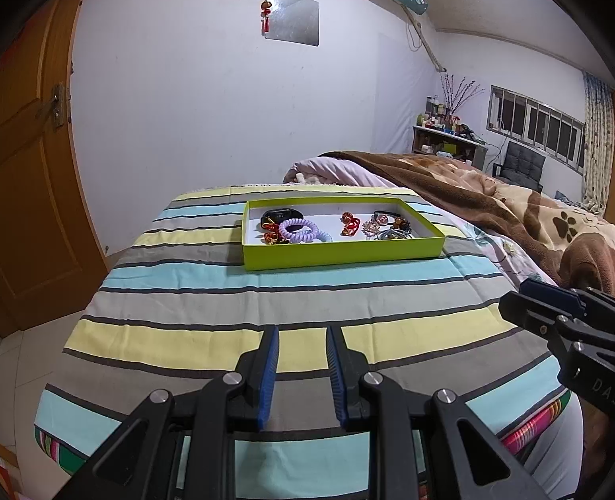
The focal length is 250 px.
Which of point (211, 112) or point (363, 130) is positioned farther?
point (363, 130)

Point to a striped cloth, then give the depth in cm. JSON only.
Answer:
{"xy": [209, 305], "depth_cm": 23.2}

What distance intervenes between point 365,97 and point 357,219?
1.74 meters

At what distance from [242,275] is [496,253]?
0.56m

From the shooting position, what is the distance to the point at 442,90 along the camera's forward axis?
6.534 ft

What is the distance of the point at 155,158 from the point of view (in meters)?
1.03

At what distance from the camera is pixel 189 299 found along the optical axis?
23.6cm

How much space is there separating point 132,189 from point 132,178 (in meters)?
0.06

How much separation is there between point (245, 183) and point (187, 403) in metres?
1.47

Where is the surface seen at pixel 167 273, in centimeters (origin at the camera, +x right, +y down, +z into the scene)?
(-17.4, 2.7, 26.7)

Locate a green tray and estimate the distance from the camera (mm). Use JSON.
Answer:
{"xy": [345, 254], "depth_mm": 292}

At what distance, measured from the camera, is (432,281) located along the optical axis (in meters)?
0.28

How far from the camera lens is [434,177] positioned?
81.3 centimetres

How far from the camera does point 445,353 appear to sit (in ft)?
0.61

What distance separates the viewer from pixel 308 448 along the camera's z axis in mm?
120

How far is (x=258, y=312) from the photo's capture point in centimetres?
22.8

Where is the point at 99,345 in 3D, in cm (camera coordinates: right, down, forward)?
(-20.8, 9.1, 16.4)

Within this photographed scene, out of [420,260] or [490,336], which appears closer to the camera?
[490,336]

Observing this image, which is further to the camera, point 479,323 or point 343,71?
point 343,71
